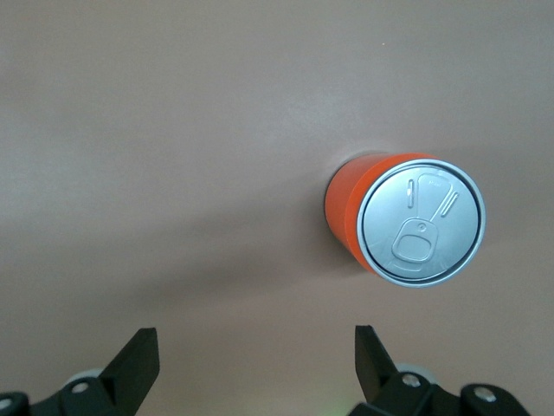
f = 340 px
In its own frame, the gripper should go toward the grey pull-tab lid by 0.192m right and 0.023m up.
The forward distance from the fingertips along the tool axis to the grey pull-tab lid is 0.258m.
